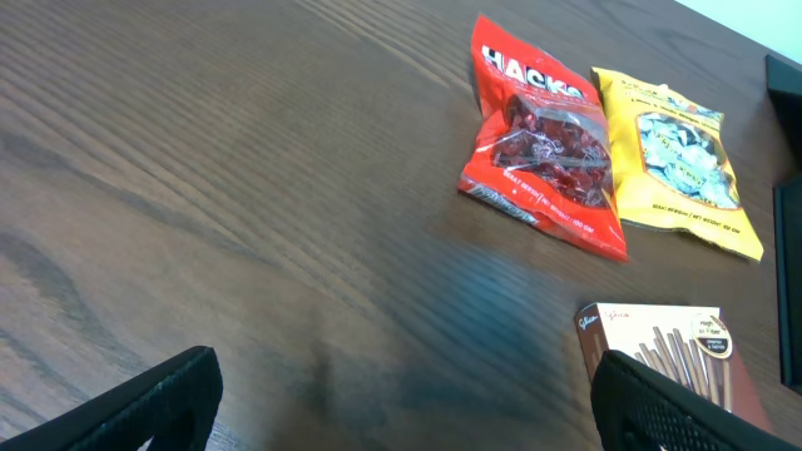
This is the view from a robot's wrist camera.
What's the depth to the yellow packet @ (x=672, y=169)?
a: 26.8 cm
b: 85.1 cm
c: 47.7 cm
a
From the jaws, how far left or right is the red packet @ (x=539, y=168)?
a: 7.7 cm right
b: 7.7 cm left
a
How far ahead of your fingertips is the red packet @ (x=539, y=168), counting only the way the gripper faces?
a: 14.8 cm
b: 29.4 cm
a
